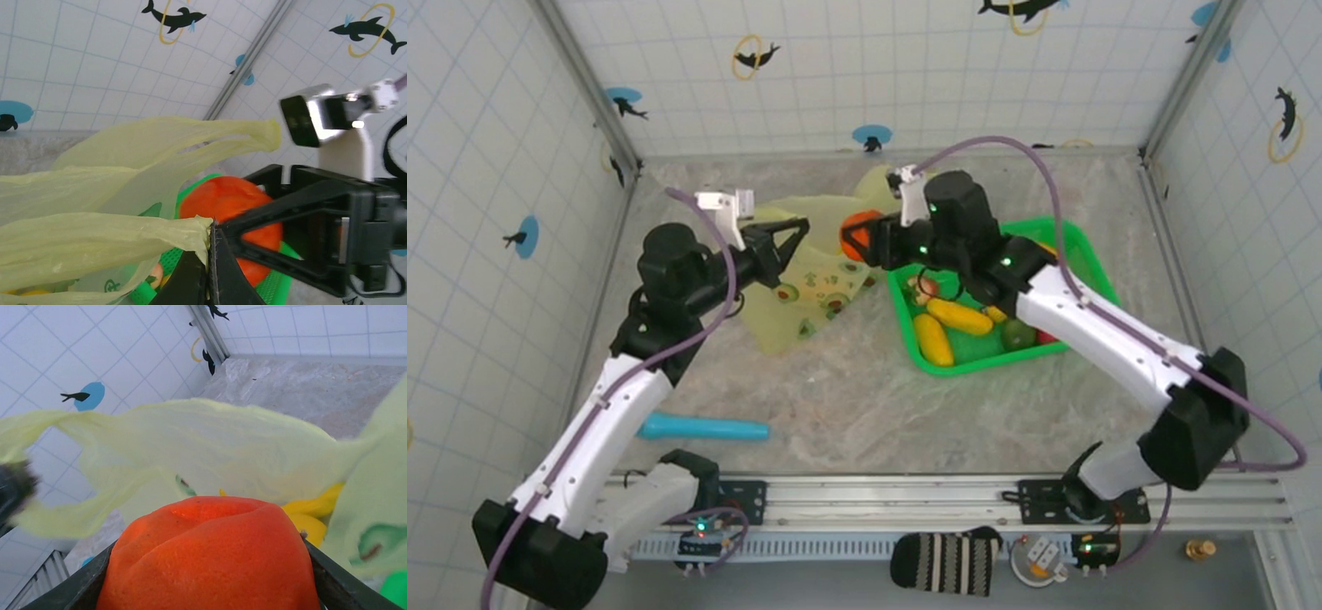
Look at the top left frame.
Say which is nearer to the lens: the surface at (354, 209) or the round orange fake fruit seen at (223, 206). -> surface at (354, 209)
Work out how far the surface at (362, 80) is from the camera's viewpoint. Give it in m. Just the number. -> 0.672
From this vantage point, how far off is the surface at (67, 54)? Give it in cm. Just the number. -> 50.5
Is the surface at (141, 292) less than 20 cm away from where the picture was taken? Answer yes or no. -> No
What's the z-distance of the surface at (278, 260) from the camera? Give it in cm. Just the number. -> 14.8
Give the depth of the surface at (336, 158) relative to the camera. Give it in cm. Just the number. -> 19.1
